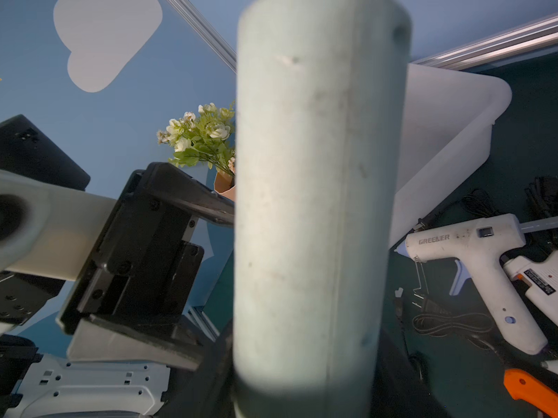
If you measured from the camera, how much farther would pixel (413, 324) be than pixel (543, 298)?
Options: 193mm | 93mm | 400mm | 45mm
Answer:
93mm
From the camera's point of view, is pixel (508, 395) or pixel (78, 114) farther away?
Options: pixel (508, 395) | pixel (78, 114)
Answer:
pixel (78, 114)
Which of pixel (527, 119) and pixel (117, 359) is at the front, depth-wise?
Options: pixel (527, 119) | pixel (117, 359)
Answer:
pixel (117, 359)
